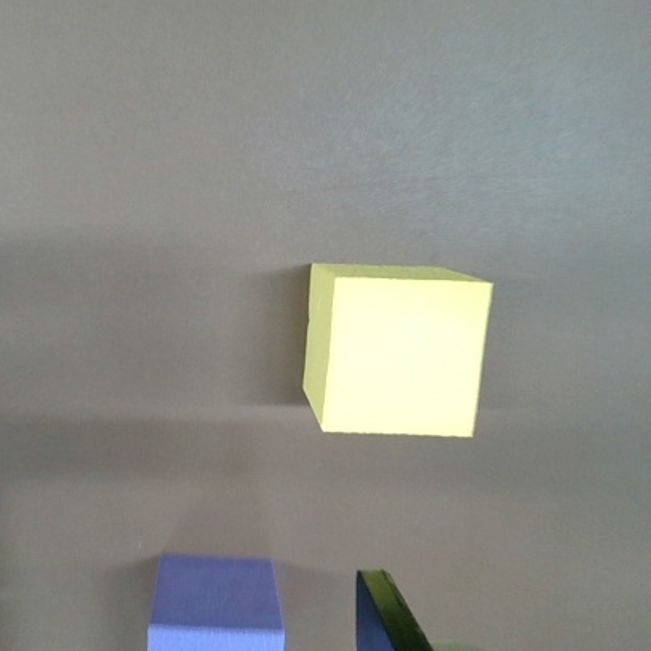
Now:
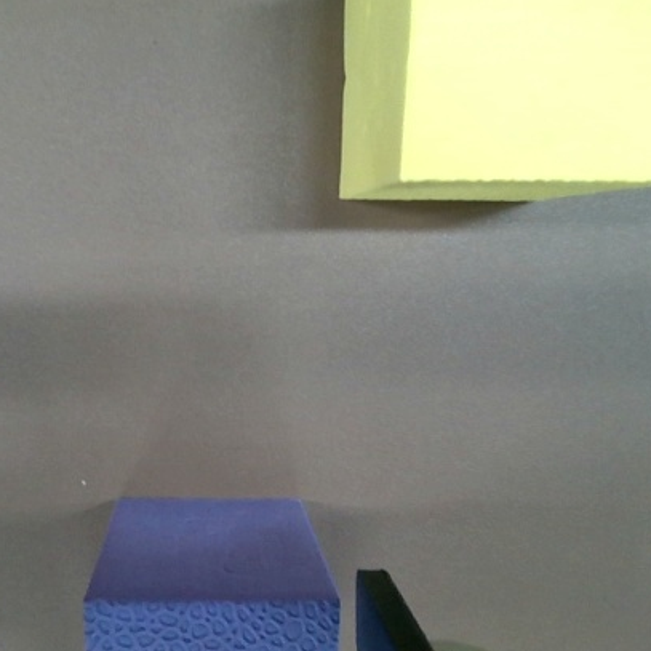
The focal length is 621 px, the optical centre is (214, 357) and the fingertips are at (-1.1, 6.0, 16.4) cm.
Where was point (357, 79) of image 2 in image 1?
[312, 335]
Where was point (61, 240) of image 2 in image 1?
[130, 400]
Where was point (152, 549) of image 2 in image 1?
[183, 597]
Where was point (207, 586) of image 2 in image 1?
[214, 626]
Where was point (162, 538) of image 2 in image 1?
[188, 584]
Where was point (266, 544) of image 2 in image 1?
[248, 592]
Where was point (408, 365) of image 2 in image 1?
[338, 480]
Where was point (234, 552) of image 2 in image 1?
[229, 597]
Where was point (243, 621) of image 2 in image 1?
[233, 649]
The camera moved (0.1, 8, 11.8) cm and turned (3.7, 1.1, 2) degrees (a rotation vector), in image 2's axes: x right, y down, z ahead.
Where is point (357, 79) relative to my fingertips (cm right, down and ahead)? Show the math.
Same point in image 1: (312, 335)
Lens distortion: small
Corrected for the turn = (312, 335) rotated by (-3.7, -1.1, -2) degrees = (300, 372)
Shift in y = 372 − 79 = 293 px
Pixels from centre = 372 − 357 = 15 px
Depth = (focal length × move down − pixels from centre × move ahead) ÷ shift = (621 × 8 − 15 × 11.8) ÷ 293 = (4968 − 177) ÷ 293 = 4791 ÷ 293 = 16.4 cm
Right of the camera = (x − centre x) × depth ÷ focal length = (357 − 214) × 16.4 ÷ 621 = 3.8 cm
Down from the camera = (y − centre y) × depth ÷ focal length = (79 − 357) × 16.4 ÷ 621 = -7.3 cm
From the fingertips = (right, down, depth) − fingertips = (3.8, -7.3, 16.4) − (-1.1, 6.0, 16.4) = (4.9, -13.3, 0.0) cm
Is that point where the fingertips would close? no
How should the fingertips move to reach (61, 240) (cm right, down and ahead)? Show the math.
Same point in image 1: (130, 400)
Lens distortion: small
Corrected for the turn = (130, 400) rotated by (-3.7, -1.1, -2) degrees = (119, 444)
Shift in y = 444 − 240 = 204 px
Pixels from centre = 444 − 357 = 87 px
Depth = (focal length × move down − pixels from centre × move ahead) ÷ shift = (621 × 8 − 87 × 11.8) ÷ 204 = (4968 − 1026.6) ÷ 204 = 3941.4 ÷ 204 = 19.3 cm
Right of the camera = (x − centre x) × depth ÷ focal length = (61 − 214) × 19.3 ÷ 621 = -4.8 cm
Down from the camera = (y − centre y) × depth ÷ focal length = (240 − 357) × 19.3 ÷ 621 = -3.6 cm
From the fingertips = (right, down, depth) − fingertips = (-4.8, -3.6, 19.3) − (-1.1, 6.0, 16.4) = (-3.7, -9.6, 2.9) cm
Is that point where the fingertips would close? no
